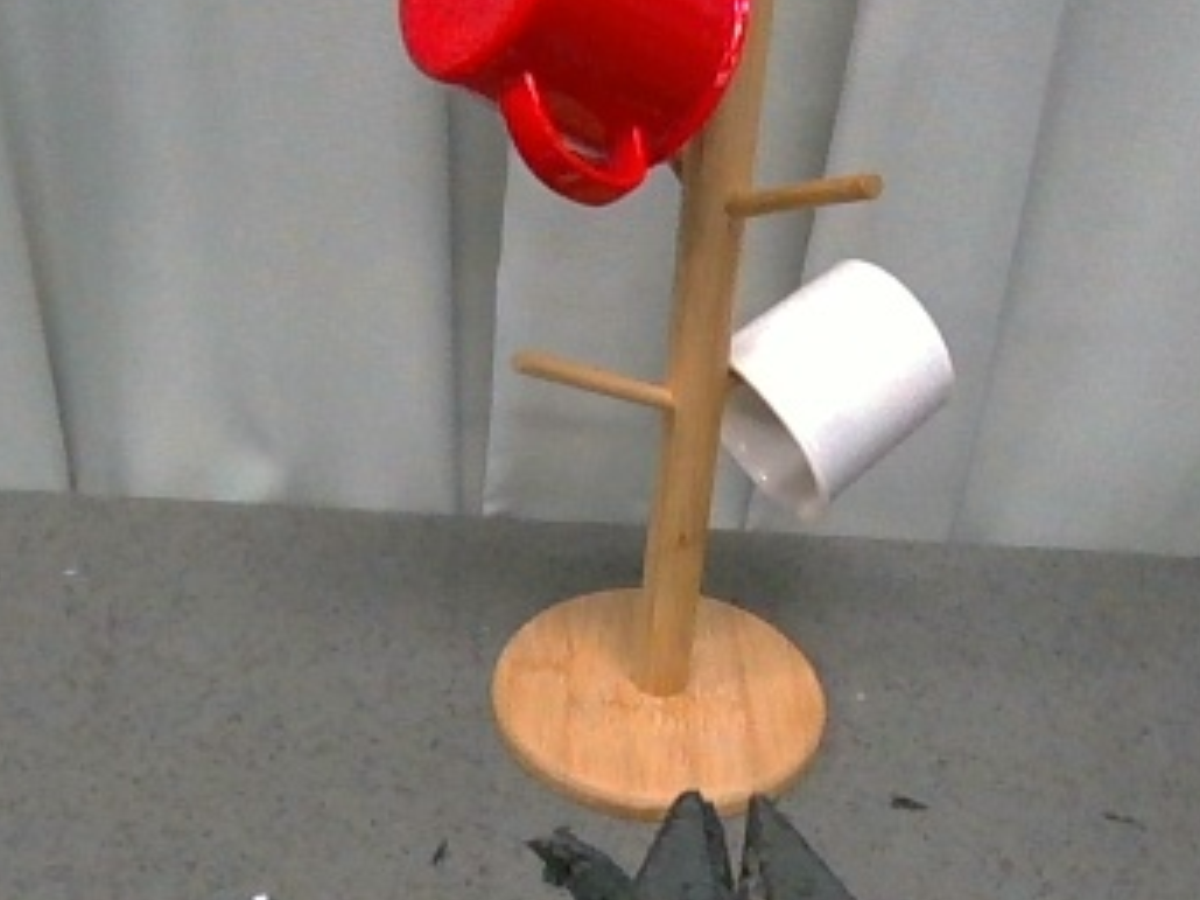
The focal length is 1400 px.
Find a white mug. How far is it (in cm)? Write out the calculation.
Position in the image: (844, 365)
Edges: (765, 312), (888, 451)
Size in pixels = √((888 − 765)² + (451 − 312)²) = 186 px
Actual size ≈ 6.5 cm
Distance from the camera = focal length × actual size / size in pixels = 1400 × 6.5 / 186 = 48.9 cm
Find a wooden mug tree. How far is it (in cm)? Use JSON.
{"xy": [634, 698], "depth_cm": 54.5}
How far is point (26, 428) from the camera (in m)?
0.649
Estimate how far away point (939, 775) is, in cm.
54.0
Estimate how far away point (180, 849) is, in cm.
48.1
